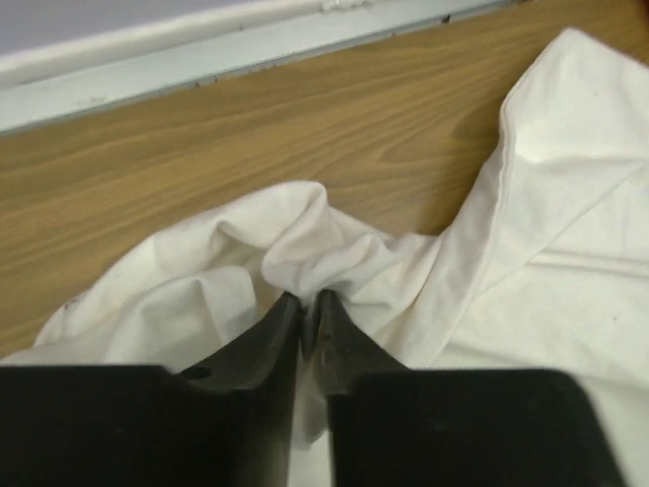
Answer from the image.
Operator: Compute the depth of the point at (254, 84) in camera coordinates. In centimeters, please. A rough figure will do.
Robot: It's about 20 cm away.
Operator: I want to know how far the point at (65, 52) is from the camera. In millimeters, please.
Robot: Around 188 mm.
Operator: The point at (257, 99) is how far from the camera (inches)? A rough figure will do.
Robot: Around 8 in.
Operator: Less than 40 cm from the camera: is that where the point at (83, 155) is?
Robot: yes
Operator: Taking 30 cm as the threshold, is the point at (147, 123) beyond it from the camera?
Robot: no
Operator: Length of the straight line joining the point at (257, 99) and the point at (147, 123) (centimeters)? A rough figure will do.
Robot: About 5 cm, straight-line.
